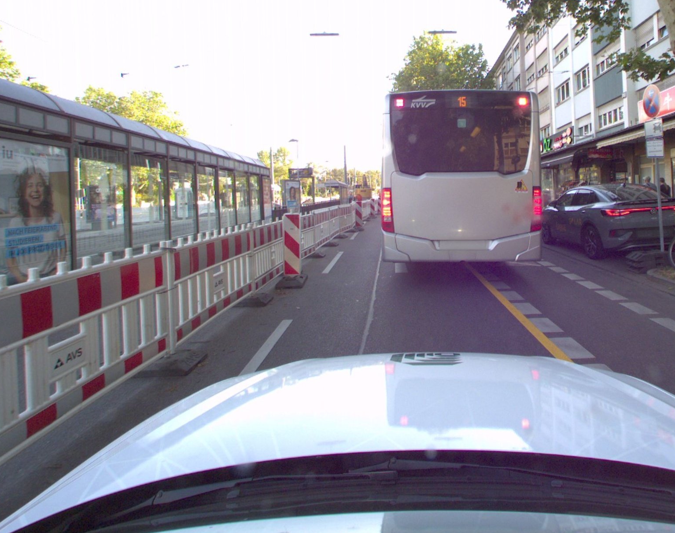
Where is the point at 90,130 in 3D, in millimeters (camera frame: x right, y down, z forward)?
(-3710, -2115, 7151)

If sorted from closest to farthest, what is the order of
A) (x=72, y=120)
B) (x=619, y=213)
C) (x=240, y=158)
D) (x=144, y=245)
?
(x=144, y=245) → (x=72, y=120) → (x=619, y=213) → (x=240, y=158)

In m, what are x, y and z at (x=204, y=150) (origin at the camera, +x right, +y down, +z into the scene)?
(-3.36, -3.02, 11.68)

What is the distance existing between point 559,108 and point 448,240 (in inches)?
994

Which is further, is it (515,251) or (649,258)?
(649,258)

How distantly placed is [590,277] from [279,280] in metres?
5.31

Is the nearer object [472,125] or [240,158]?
[472,125]

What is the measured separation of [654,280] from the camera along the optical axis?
625 centimetres

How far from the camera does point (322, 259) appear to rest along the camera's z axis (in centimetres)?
1012

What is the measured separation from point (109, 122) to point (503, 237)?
6.87 meters

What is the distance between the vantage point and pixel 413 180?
6317mm

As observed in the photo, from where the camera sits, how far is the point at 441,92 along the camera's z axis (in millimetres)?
6171

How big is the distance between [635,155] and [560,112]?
10305 millimetres

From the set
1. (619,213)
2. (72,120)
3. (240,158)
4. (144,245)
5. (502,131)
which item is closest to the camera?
(144,245)

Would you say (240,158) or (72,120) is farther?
(240,158)

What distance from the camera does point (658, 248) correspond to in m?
6.98

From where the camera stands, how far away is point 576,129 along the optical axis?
75.7ft

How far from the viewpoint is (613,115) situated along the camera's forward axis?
18.1 meters

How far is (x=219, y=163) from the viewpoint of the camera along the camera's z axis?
485 inches

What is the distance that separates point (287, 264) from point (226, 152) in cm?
725

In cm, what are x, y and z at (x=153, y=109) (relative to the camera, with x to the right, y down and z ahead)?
(-2651, -2312, 6639)

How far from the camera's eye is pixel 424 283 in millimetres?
6478

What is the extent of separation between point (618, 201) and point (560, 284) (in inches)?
108
